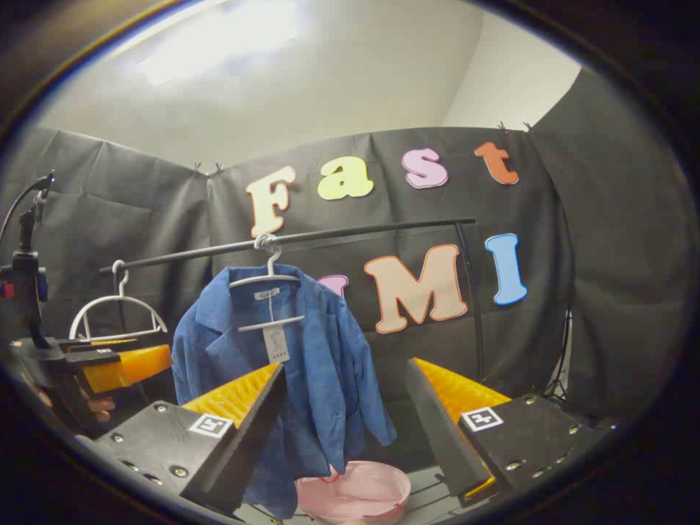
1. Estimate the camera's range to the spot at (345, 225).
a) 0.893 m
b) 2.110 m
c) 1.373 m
a
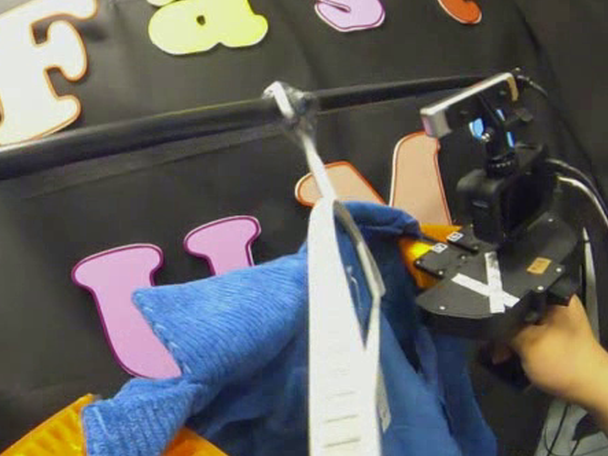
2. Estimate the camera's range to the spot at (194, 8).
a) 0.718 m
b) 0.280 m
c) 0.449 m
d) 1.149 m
a
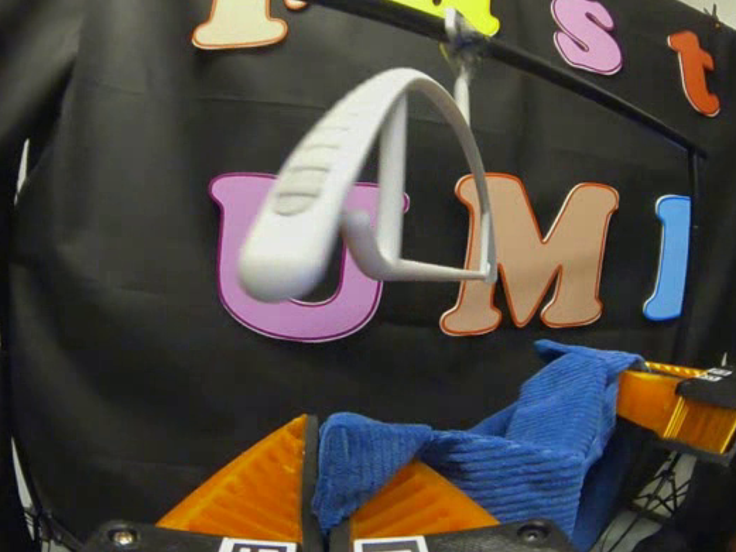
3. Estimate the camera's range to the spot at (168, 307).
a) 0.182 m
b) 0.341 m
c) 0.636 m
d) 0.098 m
c
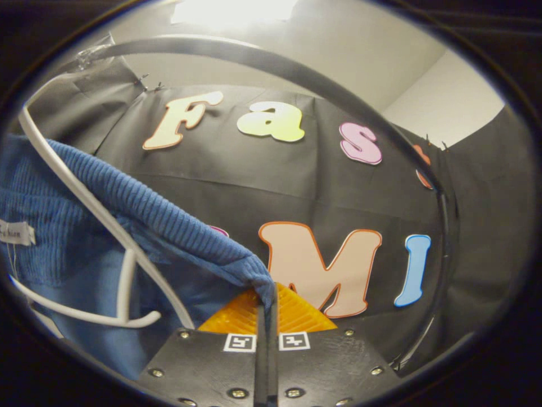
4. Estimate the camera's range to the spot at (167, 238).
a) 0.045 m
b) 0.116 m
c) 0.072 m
b
